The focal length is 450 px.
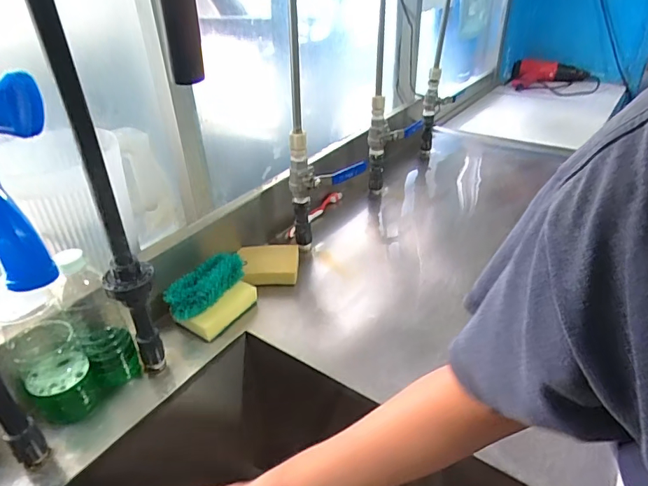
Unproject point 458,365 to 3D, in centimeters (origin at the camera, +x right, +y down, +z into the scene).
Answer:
(11.5, 10.4, 38.4)

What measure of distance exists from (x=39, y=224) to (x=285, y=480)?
38.7 cm

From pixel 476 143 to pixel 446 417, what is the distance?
90.9cm

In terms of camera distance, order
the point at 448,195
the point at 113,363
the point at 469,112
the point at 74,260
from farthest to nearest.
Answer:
the point at 469,112 → the point at 448,195 → the point at 113,363 → the point at 74,260

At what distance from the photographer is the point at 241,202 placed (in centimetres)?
71.3

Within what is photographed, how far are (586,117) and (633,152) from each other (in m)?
1.606

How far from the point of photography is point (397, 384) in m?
0.531

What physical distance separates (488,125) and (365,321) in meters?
1.097

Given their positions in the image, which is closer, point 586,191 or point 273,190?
point 586,191

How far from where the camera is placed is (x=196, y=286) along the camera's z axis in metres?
0.597

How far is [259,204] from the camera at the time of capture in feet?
2.444

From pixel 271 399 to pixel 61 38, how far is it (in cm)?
54.6

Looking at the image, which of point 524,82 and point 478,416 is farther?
point 524,82

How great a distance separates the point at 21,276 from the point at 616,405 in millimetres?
302

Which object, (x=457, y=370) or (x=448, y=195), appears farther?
(x=448, y=195)

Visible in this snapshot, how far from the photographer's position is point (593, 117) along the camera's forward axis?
1562mm

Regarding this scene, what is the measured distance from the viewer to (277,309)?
0.661m

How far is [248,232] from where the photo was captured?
741mm

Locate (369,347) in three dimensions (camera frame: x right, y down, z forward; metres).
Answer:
(0.059, 0.136, 0.586)

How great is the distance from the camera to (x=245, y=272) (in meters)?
0.670

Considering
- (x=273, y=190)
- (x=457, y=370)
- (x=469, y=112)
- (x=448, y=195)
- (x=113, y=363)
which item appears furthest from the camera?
(x=469, y=112)

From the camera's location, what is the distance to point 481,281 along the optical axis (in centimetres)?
38.9

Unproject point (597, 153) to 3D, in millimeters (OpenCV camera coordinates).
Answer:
(135, -44, 223)
